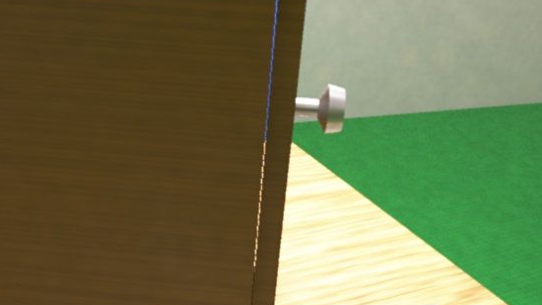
**Quick one: depth of the point at [264, 28]? Use cm.**
29.4 cm

**How far is the point at [284, 51] from me, looking through this camera? Use cm.**
30.5 cm

**Please identify which of the point at [503, 269] and the point at [45, 233] is nearest the camera.**
the point at [45, 233]

**Give me the depth of the point at [36, 203]. Use cm.**
33.6 cm

**How far away from the viewer does the point at [27, 81] sit? Use cm.**
30.7 cm

**depth of the point at [7, 240]
Use cm.**
34.6 cm

**Taking depth into account, what's the distance between the point at [36, 203] and the point at [503, 269]? Use cm.**
245.6 cm

